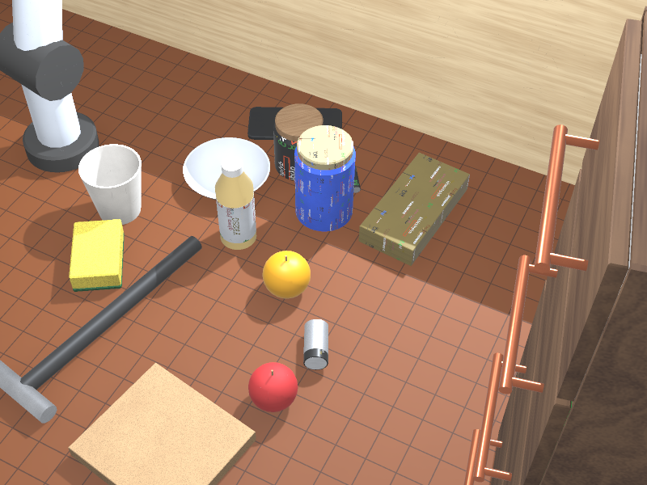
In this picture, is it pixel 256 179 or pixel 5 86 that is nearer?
pixel 256 179

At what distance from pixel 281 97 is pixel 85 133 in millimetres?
339

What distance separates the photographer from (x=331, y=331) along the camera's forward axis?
1298 millimetres

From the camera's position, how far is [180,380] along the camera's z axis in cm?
121.8

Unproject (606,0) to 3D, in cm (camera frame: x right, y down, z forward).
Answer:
(40.9, -35.0, 135.1)

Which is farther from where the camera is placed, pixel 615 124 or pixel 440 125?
pixel 440 125

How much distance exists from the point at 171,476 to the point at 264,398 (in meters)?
0.148

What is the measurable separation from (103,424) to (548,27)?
871mm

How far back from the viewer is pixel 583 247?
27.15 inches

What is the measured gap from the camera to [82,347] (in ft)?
4.125

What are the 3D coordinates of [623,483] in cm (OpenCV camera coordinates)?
(23.0, 18.5, 71.7)

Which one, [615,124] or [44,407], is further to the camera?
[44,407]

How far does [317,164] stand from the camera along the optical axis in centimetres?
130.8

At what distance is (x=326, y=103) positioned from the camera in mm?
1608

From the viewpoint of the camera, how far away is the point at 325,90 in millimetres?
1744

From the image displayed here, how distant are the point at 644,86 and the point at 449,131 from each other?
1027 mm

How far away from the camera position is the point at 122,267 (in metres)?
1.364
